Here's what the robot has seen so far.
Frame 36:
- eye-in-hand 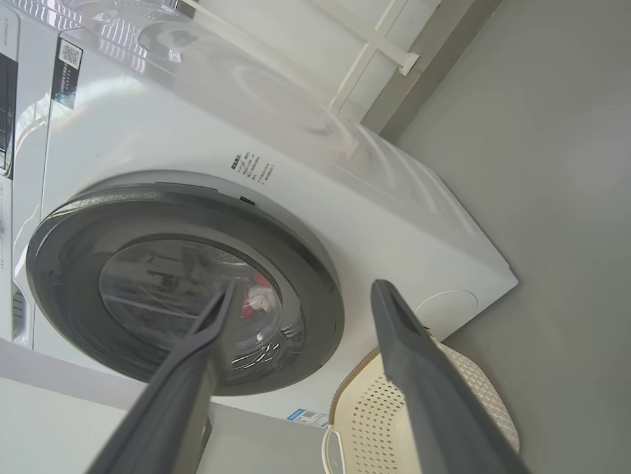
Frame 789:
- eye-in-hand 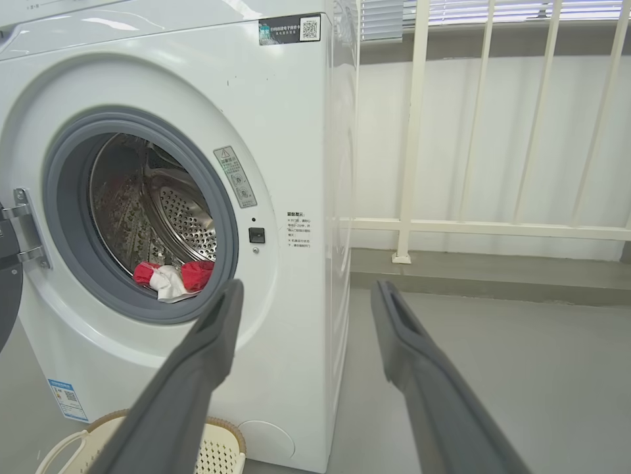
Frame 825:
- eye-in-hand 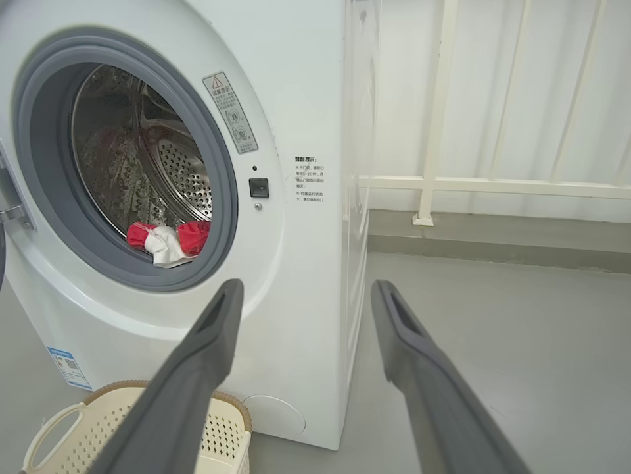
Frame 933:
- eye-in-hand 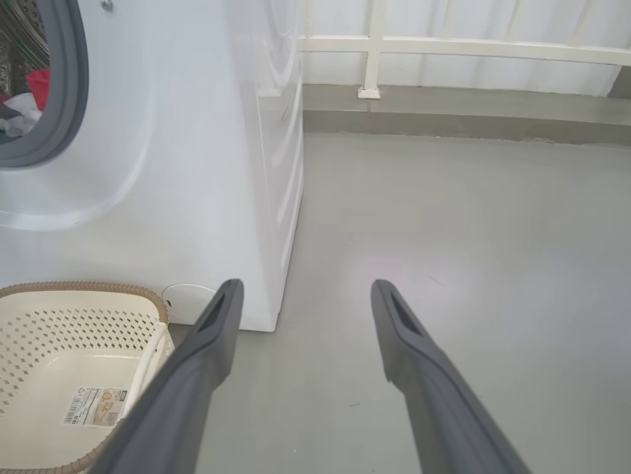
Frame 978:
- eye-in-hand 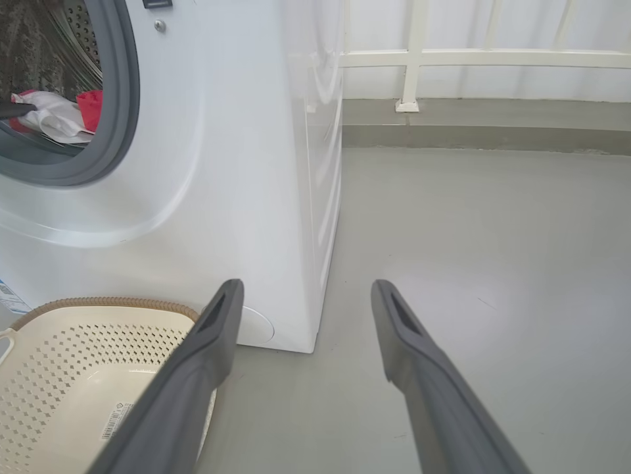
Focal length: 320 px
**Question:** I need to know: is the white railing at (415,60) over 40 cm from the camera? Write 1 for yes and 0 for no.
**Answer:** 1

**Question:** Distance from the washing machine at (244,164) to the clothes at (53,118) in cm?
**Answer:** 28.2 cm.

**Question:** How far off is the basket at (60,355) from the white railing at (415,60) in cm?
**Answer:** 105.1 cm.

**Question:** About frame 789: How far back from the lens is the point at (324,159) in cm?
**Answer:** 36.6 cm.

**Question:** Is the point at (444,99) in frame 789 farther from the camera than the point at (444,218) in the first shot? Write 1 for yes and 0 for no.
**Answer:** 1

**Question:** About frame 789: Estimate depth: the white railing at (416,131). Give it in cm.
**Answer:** 108.2 cm.

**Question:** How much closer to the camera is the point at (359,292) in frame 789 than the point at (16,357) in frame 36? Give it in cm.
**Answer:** 24.2 cm.

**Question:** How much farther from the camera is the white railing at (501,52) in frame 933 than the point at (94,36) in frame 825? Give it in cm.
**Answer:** 60.1 cm.

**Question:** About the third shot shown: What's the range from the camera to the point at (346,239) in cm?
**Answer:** 36.8 cm.

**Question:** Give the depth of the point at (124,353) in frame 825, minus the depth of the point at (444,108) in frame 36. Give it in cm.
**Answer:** -42.2 cm.

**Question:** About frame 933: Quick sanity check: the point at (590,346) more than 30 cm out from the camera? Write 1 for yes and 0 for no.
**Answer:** 1

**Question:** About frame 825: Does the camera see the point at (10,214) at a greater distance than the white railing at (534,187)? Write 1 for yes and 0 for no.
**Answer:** 0

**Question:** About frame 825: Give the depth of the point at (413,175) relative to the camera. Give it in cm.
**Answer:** 112.1 cm.

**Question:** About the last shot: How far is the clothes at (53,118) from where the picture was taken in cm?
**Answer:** 35.8 cm.

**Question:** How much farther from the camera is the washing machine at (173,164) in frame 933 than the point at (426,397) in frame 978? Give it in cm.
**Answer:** 21.8 cm.

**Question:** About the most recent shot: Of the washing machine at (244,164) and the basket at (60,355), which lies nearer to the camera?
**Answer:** The washing machine.

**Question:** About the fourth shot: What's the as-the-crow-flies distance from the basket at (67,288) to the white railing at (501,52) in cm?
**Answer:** 115.2 cm.

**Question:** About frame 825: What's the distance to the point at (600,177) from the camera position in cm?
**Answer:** 104.8 cm.

